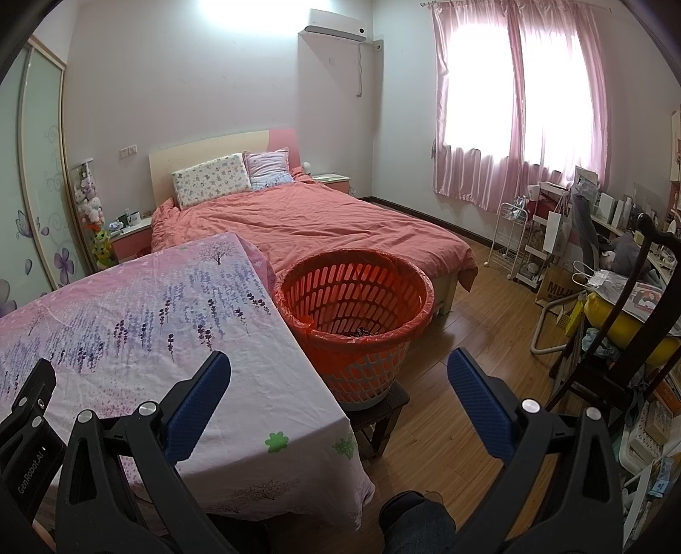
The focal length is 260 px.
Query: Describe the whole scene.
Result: A red plastic basket with a red liner sits on a dark wooden stool, next to a surface covered with a floral cloth. Behind it is a bed with coral bedding and two pillows, with an air conditioner on the wall and pink curtains at the window. The right side of the room is cluttered with shelves, a dark chair and assorted items, and two gripper jaws show in the foreground.
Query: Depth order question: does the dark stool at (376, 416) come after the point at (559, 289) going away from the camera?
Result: nope
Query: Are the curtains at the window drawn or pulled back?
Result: Drawn
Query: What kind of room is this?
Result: A bedroom
